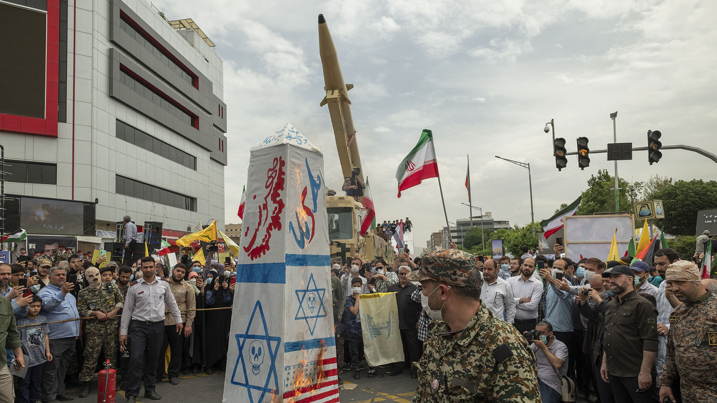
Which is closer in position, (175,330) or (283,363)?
(283,363)

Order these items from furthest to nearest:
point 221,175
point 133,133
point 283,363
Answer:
point 221,175, point 133,133, point 283,363

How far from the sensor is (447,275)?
8.09 ft

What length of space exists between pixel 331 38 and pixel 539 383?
12930mm

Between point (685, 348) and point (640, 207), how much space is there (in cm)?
1396

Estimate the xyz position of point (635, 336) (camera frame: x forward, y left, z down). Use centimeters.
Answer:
(484, -274, 133)

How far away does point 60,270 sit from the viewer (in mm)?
7176

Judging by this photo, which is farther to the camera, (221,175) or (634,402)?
(221,175)

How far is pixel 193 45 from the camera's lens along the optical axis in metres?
49.6

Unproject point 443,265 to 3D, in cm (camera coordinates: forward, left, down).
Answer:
(248, -43, 32)

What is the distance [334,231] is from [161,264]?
6.10 m

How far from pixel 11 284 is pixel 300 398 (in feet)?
18.8

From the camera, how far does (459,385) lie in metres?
2.19

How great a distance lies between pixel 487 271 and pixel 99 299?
6181 mm

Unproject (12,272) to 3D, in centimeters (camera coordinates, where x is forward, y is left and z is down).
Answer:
(720, 509, 105)

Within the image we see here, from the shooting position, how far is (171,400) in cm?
736

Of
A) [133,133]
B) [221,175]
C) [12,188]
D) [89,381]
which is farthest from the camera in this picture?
[221,175]

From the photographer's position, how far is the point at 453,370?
225 cm

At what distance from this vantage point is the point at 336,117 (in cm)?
1817

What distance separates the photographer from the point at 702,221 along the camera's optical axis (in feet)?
58.2

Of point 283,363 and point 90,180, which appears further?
point 90,180

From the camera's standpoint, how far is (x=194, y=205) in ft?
160

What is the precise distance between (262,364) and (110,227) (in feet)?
118
